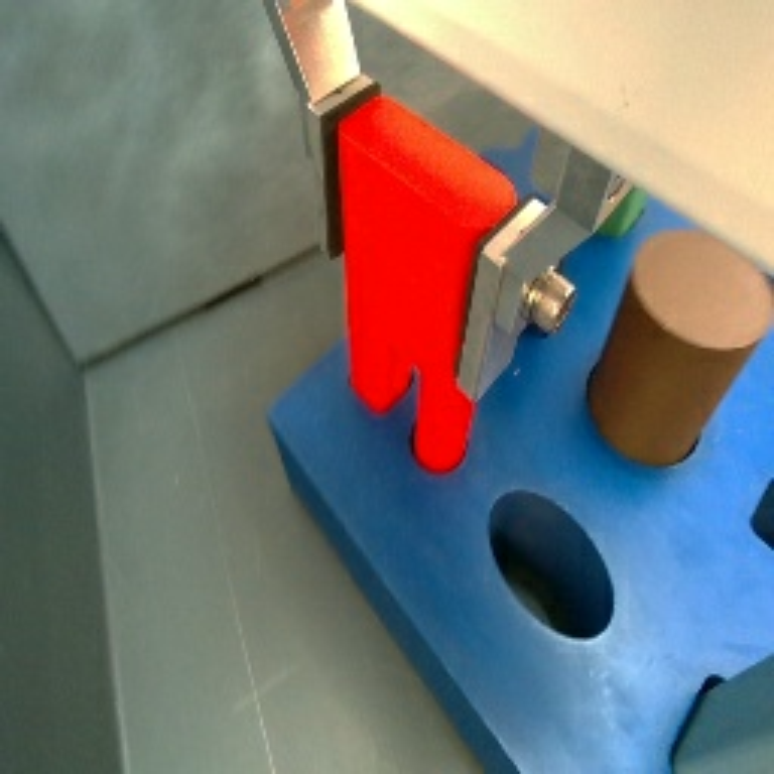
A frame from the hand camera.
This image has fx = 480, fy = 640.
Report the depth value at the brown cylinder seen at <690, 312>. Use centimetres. approx. 14.0 cm
